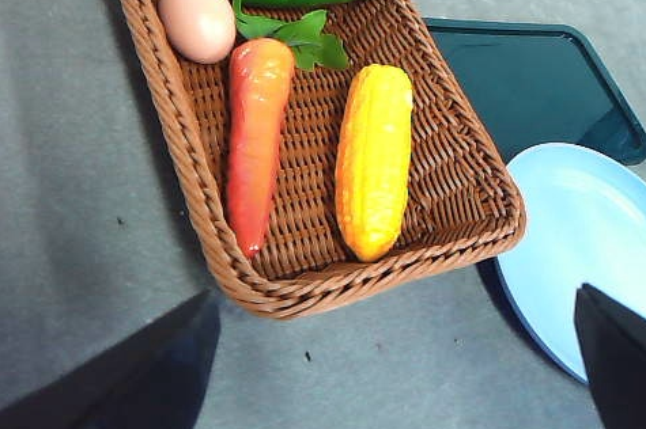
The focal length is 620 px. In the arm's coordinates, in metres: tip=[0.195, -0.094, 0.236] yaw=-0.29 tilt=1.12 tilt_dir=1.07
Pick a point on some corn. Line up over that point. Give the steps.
Corn: pixel (373, 159)
Spot straight below the gripper: below the picture
Gap right in the picture ≈ 0.048 m
Gap up in the picture ≈ 0.179 m
Picture right, in the arm's axes = (cos(yaw), sin(yaw)) = (cos(-0.29), sin(-0.29)) = (0.958, -0.286)
Picture up, in the arm's axes = (-sin(yaw), cos(yaw)) = (0.286, 0.958)
Move = gap right * picture right + gap up * picture up = 0.048 * (0.958, -0.286) + 0.179 * (0.286, 0.958) = (0.097, 0.158) m
Target = tip + move = (0.195, -0.094) + (0.097, 0.158) = (0.292, 0.064) m
Distance to move = sqrt(0.097^2 + 0.158^2) = 0.185 m
Lined up before the move (within 0.02 m)? 0.185 >= 0.02, so no
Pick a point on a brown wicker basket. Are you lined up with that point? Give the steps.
Brown wicker basket: pixel (487, 231)
Spot straight below the gripper: below the picture
Gap right in the picture ≈ 0.120 m
Gap up in the picture ≈ 0.146 m
Picture right, in the arm's axes = (cos(yaw), sin(yaw)) = (cos(-0.29), sin(-0.29)) = (0.958, -0.286)
Picture up, in the arm's axes = (-sin(yaw), cos(yaw)) = (0.286, 0.958)
Move = gap right * picture right + gap up * picture up = 0.120 * (0.958, -0.286) + 0.146 * (0.286, 0.958) = (0.157, 0.106) m
Target = tip + move = (0.195, -0.094) + (0.157, 0.106) = (0.352, 0.012) m
Distance to move = sqrt(0.157^2 + 0.106^2) = 0.189 m
Lined up (within 0.02 m)? 0.189 >= 0.02, so no
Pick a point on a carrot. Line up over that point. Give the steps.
Carrot: pixel (256, 135)
Spot straight below the gripper: below the picture
Gap right in the picture ≈ -0.020 m
Gap up in the picture ≈ 0.183 m
Picture right, in the arm's axes = (cos(yaw), sin(yaw)) = (cos(-0.29), sin(-0.29)) = (0.958, -0.286)
Picture up, in the arm's axes = (-sin(yaw), cos(yaw)) = (0.286, 0.958)
Move = gap right * picture right + gap up * picture up = -0.020 * (0.958, -0.286) + 0.183 * (0.286, 0.958) = (0.033, 0.181) m
Target = tip + move = (0.195, -0.094) + (0.033, 0.181) = (0.228, 0.087) m
Distance to move = sqrt(0.033^2 + 0.181^2) = 0.184 m
Lined up before the move (within 0.02 m)? 0.184 >= 0.02, so no
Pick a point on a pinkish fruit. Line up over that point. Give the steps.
Pinkish fruit: pixel (196, 16)
Spot straight below the gripper: below the picture
Gap right in the picture ≈ -0.070 m
Gap up in the picture ≈ 0.251 m
Picture right, in the arm's axes = (cos(yaw), sin(yaw)) = (cos(-0.29), sin(-0.29)) = (0.958, -0.286)
Picture up, in the arm's axes = (-sin(yaw), cos(yaw)) = (0.286, 0.958)
Move = gap right * picture right + gap up * picture up = -0.070 * (0.958, -0.286) + 0.251 * (0.286, 0.958) = (0.005, 0.260) m
Target = tip + move = (0.195, -0.094) + (0.005, 0.260) = (0.200, 0.166) m
Distance to move = sqrt(0.005^2 + 0.260^2) = 0.260 m
Lined up before the move (within 0.02 m)? 0.260 >= 0.02, so no
